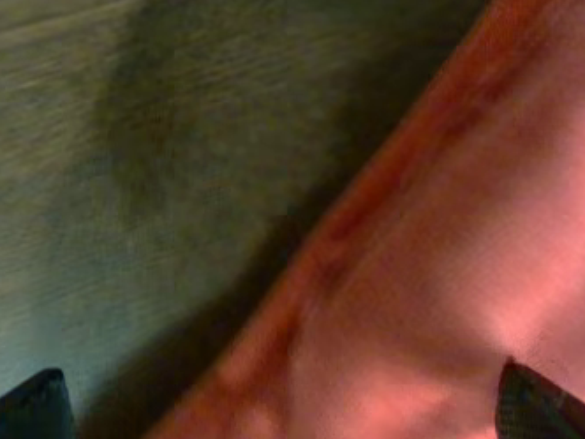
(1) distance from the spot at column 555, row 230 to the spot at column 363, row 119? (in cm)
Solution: 4.7 cm.
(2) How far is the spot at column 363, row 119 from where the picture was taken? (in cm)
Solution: 13.0 cm.
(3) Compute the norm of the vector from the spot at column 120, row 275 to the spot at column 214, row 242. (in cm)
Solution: 2.2 cm.
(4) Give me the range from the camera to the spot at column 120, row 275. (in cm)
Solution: 12.8 cm.
